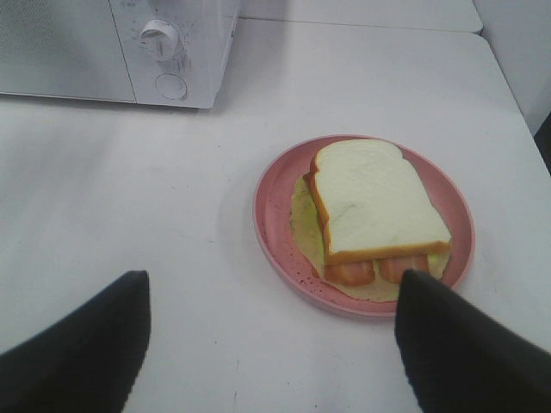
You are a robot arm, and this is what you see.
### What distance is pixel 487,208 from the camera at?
18.0 in

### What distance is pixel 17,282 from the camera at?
15.3 in

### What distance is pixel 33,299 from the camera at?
14.9 in

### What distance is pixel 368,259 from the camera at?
14.6 in

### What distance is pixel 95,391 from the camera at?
3.4 in

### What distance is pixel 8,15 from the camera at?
17.5 in

